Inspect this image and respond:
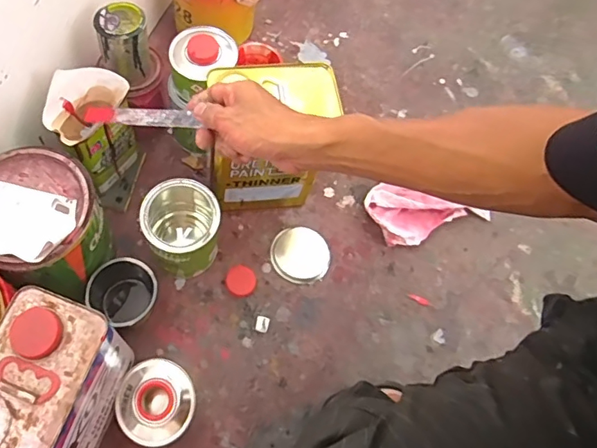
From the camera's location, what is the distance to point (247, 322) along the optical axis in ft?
2.506

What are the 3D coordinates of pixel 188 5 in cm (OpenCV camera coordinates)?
(-20.0, -39.8, 84.4)

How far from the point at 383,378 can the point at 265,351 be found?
0.173m

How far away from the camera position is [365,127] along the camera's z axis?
434mm

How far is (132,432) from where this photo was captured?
2.084 feet

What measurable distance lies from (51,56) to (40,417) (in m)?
0.468

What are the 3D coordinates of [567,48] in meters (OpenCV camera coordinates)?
(0.542, -0.368, 1.091)

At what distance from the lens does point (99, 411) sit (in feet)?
1.970

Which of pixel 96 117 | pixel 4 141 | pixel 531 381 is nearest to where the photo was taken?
pixel 531 381

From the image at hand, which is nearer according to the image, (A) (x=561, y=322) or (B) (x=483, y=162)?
(B) (x=483, y=162)

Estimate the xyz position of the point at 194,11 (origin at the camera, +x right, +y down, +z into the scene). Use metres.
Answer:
(-0.191, -0.389, 0.854)

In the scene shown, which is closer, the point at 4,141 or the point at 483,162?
the point at 483,162

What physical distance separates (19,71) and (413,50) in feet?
2.447

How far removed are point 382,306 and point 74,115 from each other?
54.7 centimetres

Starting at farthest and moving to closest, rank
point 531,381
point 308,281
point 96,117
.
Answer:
point 308,281 → point 96,117 → point 531,381

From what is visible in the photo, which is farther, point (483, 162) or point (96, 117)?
point (96, 117)

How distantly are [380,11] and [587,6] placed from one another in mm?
471

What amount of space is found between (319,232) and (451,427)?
50.8 cm

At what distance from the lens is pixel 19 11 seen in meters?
0.539

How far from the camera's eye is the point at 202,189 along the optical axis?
693mm

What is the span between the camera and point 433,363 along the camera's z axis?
2.608ft

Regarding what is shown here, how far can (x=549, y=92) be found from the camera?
1.025 m

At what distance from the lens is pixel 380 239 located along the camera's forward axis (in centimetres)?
85.4
